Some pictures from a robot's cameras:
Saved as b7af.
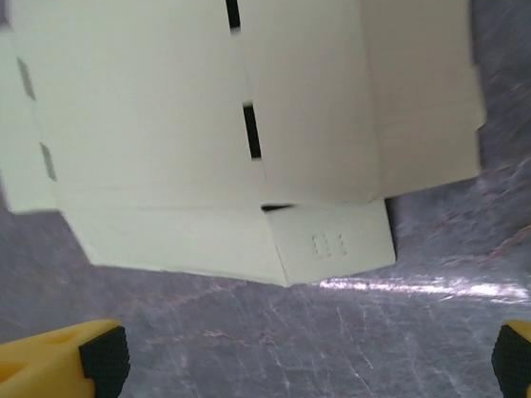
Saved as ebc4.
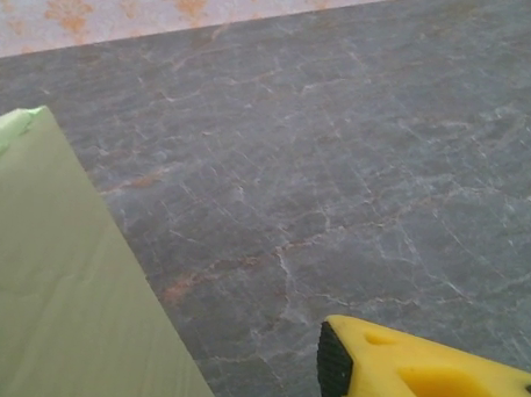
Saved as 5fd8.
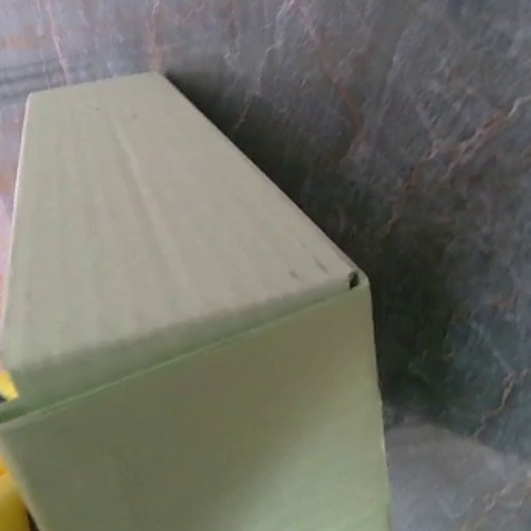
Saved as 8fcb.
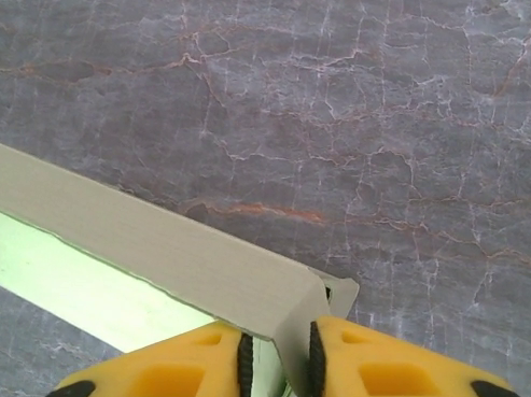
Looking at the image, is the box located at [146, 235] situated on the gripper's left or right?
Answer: left
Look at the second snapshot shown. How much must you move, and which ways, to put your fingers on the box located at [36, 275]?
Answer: left: 2.5 cm / up: 3.2 cm / back: 2.0 cm
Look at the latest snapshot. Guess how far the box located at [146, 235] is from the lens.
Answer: approx. 11.4 cm
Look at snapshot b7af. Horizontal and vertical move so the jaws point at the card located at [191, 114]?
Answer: left: 4.7 cm / up: 3.7 cm
